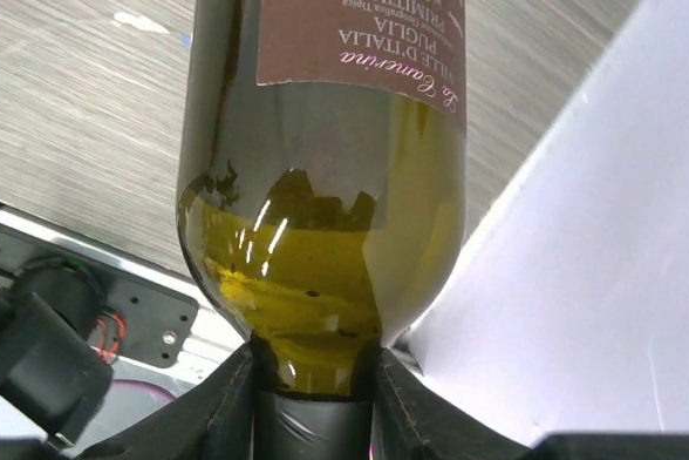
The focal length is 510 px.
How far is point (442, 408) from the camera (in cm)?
9.2
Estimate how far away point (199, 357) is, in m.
0.431
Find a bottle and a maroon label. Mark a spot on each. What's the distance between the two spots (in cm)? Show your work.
Bottle: at (320, 176), depth ≈ 10.1 cm
Maroon label: at (379, 44), depth ≈ 10.2 cm
Difference in the image plane ≈ 3.0 cm
Depth difference = 10.2 - 10.1 = 0.1 cm
Total distance = sqrt(difference in the image plane^2 + depth difference^2) = sqrt(3.0^2 + 0.1^2) = 3.0 cm
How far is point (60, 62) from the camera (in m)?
0.312
